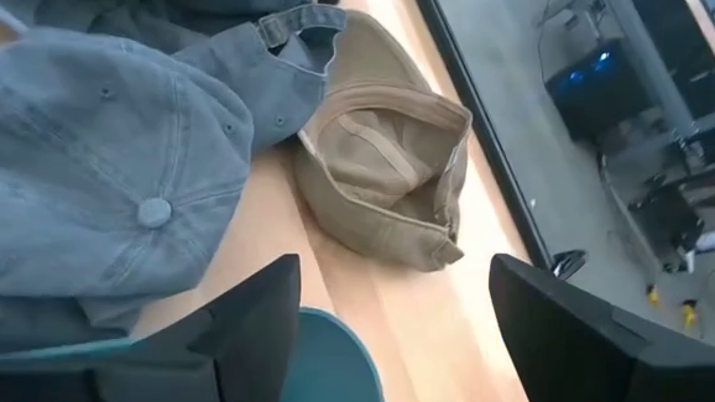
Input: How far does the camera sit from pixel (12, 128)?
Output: 0.199 meters
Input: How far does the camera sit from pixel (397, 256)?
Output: 0.343 meters
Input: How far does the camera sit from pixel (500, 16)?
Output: 2.678 meters
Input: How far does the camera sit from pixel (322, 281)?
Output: 0.339 meters
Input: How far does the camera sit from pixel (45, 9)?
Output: 0.277 meters
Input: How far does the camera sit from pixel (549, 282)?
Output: 0.083 meters
